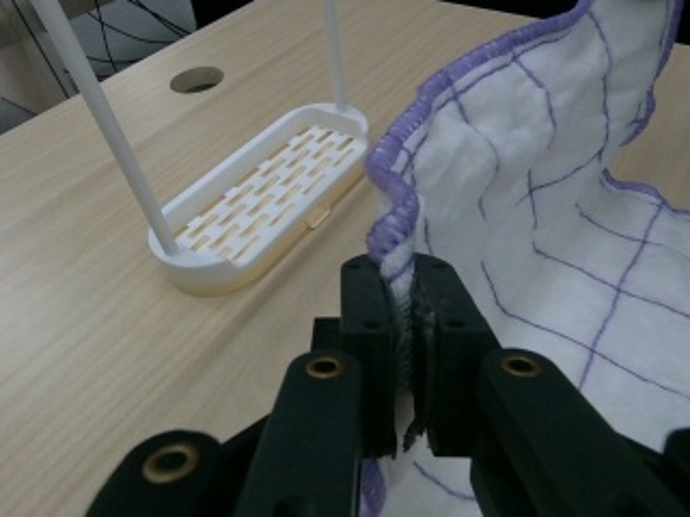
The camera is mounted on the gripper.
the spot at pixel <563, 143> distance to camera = 21.0 cm
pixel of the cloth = <589, 216>
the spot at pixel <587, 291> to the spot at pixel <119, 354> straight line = 23.9 cm
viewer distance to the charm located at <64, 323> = can't see any charm
